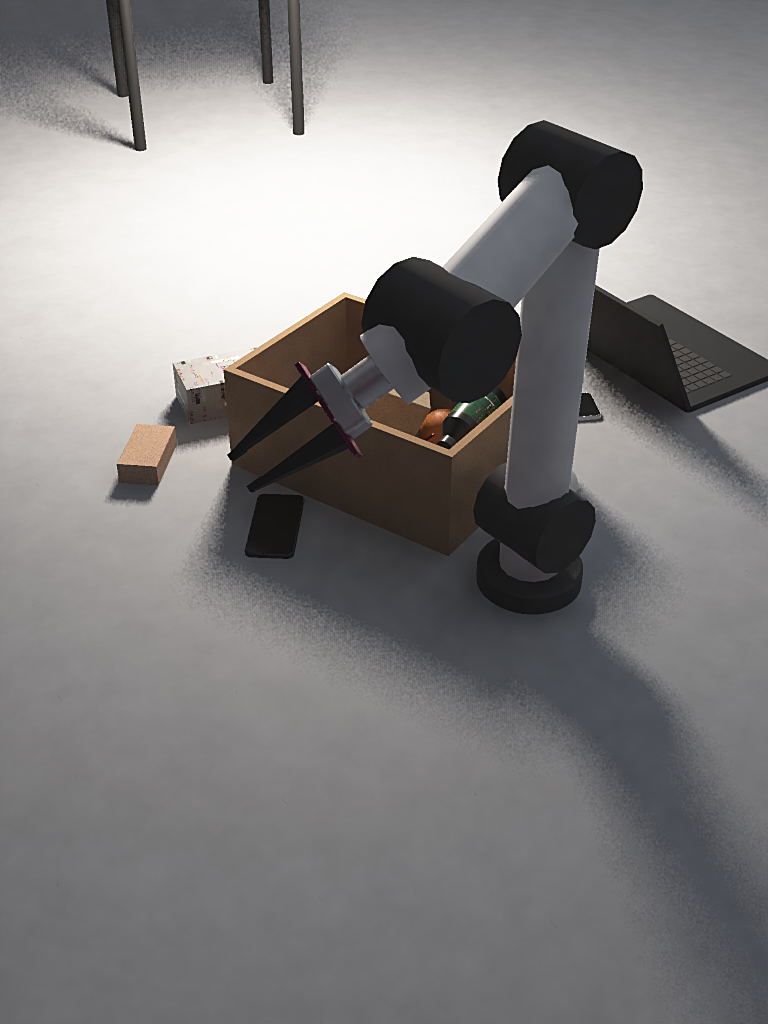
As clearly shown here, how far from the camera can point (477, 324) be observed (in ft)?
4.111

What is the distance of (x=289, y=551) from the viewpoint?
1843mm

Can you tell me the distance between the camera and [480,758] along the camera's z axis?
1542mm

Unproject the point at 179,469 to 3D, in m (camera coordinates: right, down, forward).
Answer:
(-0.316, -0.066, 2.020)

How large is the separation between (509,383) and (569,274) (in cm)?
52.4

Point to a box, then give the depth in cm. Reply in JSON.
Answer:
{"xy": [146, 454], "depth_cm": 199.1}

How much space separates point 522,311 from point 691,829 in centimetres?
62.5

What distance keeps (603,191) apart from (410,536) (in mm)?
629

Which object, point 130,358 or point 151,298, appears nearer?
point 130,358

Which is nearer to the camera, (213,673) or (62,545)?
(213,673)

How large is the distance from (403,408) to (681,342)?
625mm

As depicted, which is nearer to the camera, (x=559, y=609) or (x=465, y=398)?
(x=465, y=398)

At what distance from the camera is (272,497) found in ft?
6.387

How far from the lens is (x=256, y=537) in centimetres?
186.9

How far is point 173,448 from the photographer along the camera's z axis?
2.055m

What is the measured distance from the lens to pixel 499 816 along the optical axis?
147.3 centimetres

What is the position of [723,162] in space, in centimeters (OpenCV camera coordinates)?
(78.0, -80.3, 300.4)

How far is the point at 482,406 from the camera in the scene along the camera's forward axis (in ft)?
6.409
